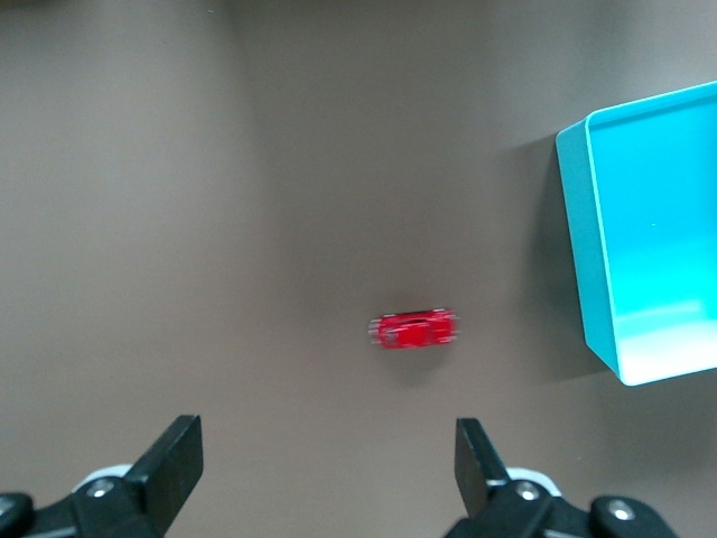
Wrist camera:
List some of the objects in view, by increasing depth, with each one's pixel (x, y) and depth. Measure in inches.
1. red toy car: [424, 328]; 21.9 in
2. blue plastic bin: [639, 178]; 22.1 in

